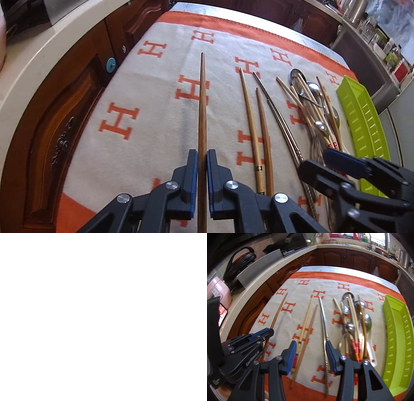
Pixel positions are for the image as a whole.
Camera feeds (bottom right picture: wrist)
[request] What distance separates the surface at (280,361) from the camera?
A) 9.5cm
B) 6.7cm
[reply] B
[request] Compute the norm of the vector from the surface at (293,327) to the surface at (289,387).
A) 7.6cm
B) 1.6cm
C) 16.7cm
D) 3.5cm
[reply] C
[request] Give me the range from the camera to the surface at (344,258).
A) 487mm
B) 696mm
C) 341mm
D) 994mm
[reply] B
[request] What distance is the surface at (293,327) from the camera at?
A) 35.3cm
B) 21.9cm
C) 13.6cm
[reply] B
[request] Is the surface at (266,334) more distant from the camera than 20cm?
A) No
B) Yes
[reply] A
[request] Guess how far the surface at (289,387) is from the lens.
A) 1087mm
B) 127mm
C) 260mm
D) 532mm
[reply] B
